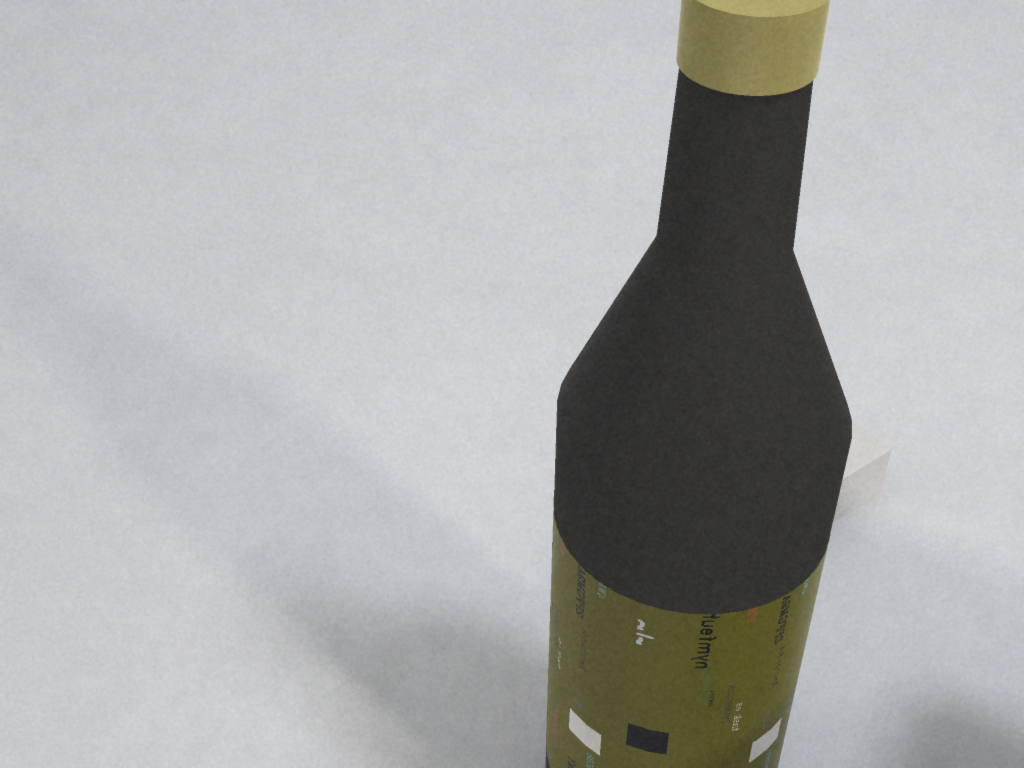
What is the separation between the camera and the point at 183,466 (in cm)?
59.7

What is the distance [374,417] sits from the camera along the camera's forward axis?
623 mm

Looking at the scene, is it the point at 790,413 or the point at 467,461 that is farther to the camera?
the point at 467,461

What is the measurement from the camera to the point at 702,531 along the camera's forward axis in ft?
1.049

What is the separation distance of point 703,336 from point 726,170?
41 mm

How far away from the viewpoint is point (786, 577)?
1.112ft

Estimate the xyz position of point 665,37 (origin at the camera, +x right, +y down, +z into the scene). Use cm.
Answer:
(10.7, -24.2, 92.9)

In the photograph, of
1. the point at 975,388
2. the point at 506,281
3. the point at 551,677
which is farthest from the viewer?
the point at 506,281

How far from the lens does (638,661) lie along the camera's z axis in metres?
0.357

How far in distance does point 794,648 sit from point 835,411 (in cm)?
7.9

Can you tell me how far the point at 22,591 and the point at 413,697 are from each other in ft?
0.558

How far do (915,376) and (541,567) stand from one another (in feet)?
0.728

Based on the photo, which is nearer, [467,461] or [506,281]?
[467,461]

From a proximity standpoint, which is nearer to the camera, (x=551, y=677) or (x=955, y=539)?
(x=551, y=677)

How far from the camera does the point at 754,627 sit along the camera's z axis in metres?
0.346

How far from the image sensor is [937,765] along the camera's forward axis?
479 mm

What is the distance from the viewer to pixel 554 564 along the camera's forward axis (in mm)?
375

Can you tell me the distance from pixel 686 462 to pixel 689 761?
4.43 inches

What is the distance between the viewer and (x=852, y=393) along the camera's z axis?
637mm

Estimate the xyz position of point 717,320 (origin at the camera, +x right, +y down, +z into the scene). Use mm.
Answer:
(47, -14, 303)

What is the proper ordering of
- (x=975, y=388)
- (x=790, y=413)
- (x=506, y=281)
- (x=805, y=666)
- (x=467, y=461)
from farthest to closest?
(x=506, y=281) > (x=975, y=388) > (x=467, y=461) > (x=805, y=666) > (x=790, y=413)

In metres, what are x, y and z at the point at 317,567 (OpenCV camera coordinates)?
(-0.081, 0.076, 0.551)

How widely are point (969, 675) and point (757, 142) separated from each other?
309mm
